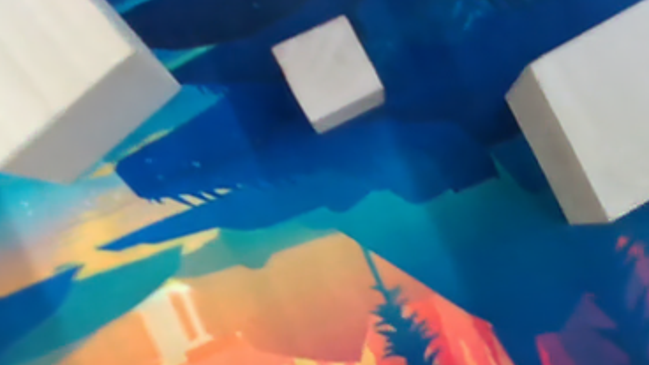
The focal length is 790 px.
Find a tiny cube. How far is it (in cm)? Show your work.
Pixel: (320, 57)
Edges: (292, 92), (365, 56)
Apparent size = sqrt((365 - 292)^2 + (92 - 56)^2) = 81 px
Real size: about 2.9 cm
Depth = focal length * real size / apparent size = 790 * 2.9 / 81 = 28.3 cm
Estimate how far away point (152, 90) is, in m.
0.292
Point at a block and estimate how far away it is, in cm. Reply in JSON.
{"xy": [634, 110], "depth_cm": 25.8}
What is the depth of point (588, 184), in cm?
26.1
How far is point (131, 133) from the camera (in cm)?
31.1
